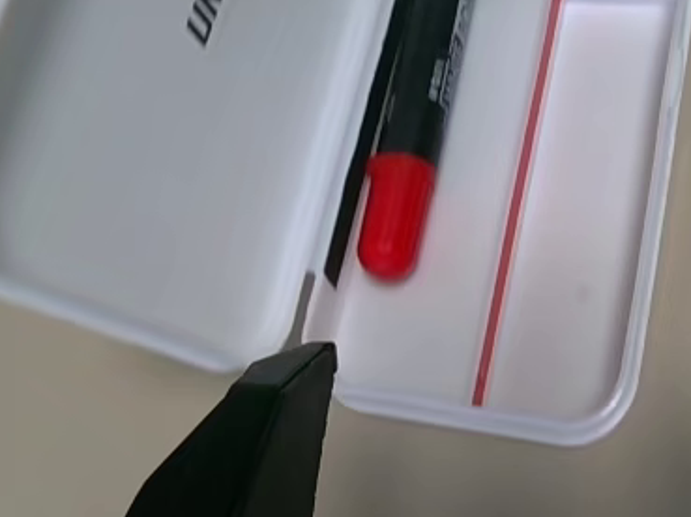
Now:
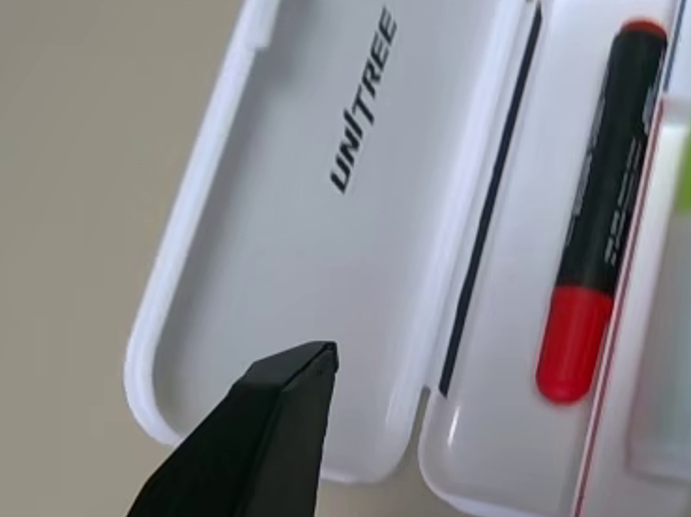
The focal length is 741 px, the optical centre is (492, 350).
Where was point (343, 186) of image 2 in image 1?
[203, 39]
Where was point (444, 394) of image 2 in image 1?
[333, 282]
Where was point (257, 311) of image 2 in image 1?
[92, 155]
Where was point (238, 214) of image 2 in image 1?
[62, 38]
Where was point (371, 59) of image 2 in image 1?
out of view
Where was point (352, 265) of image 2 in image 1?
[217, 127]
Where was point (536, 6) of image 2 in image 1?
out of view
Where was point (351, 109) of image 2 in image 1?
out of view
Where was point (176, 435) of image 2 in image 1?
out of view
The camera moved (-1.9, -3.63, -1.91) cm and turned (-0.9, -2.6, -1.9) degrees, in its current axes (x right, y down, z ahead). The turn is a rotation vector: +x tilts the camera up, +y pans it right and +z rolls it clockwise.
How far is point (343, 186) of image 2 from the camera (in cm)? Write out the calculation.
Match in image 1: (203, 39)
Lens distortion: small
Without the rotation = (203, 39) rotated by (0.9, 2.6, 1.9) degrees = (250, 22)
Parallax in y = 22 - 186 = -164 px
Pixels from centre = 22 - 350 = -328 px
Depth = (focal length × move down - pixels from centre × move ahead) / parallax = (741 × (-3.63) - (-328) × (-1.91)) / (-164) = (-2689.83 - 626.48) / (-164) = -3316.31 / (-164) = 20.2 cm
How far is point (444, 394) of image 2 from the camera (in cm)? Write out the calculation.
Match in image 1: (333, 282)
Lens distortion: small
Without the rotation = (333, 282) rotated by (0.9, 2.6, 1.9) degrees = (370, 266)
Parallax in y = 266 - 394 = -128 px
Pixels from centre = 266 - 350 = -84 px
Depth = (focal length × move down - pixels from centre × move ahead) / parallax = (741 × (-3.63) - (-84) × (-1.91)) / (-128) = (-2689.83 - 160.44) / (-128) = -2850.27 / (-128) = 22.3 cm
